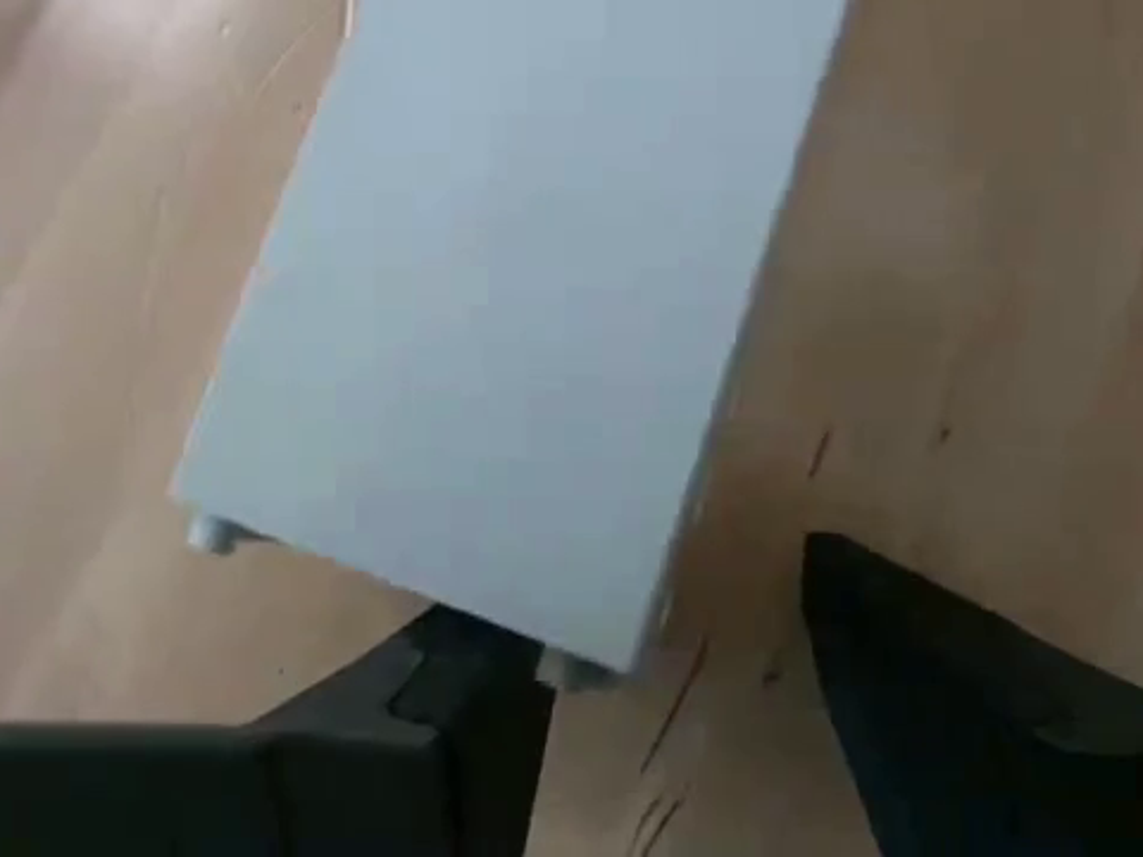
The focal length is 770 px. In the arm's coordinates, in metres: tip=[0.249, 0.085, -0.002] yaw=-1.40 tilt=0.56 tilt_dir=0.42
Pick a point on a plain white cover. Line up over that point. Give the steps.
Plain white cover: at (451, 424)
Spot straight below the gripper: (680, 569)
Error right in the image: about -0.018 m
Error up in the image: about 0.012 m
Image right, in the arm's axes = (cos(yaw), sin(yaw)) = (cos(-1.40), sin(-1.40)) = (0.170, -0.985)
Image up, in the arm's axes = (-sin(yaw), cos(yaw)) = (0.985, 0.170)
Move = error right * image right + error up * image up = -0.018 * (0.170, -0.985) + 0.012 * (0.985, 0.170) = (0.009, 0.020) m
Goal = tip + move = (0.249, 0.085) + (0.009, 0.020) = (0.258, 0.105) m
Length of the move = sqrt(0.009^2 + 0.020^2) = 0.022 m
Lined up to begin with (within 0.02 m)? 0.022 >= 0.02, so no
